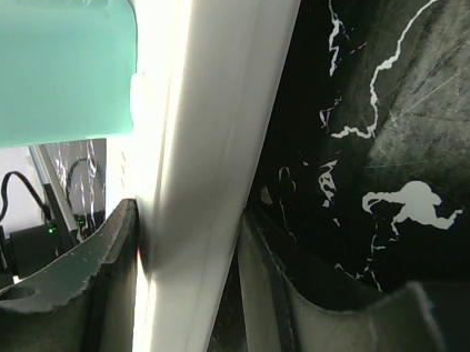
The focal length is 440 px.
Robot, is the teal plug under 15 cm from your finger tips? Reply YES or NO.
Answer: YES
